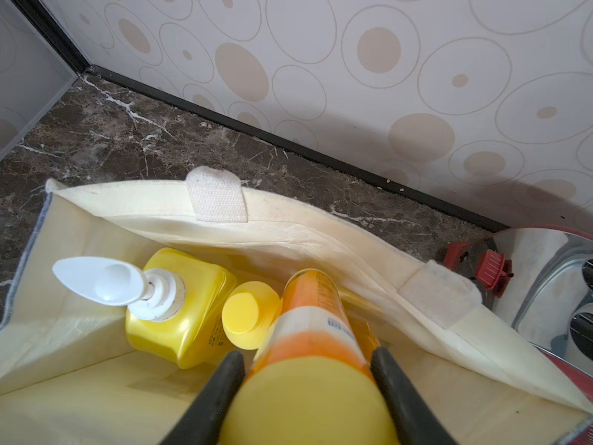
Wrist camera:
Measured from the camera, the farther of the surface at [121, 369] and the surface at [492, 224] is the surface at [492, 224].
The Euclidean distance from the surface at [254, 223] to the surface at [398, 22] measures 29 centimeters.
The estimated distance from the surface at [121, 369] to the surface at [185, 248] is 11 centimeters.
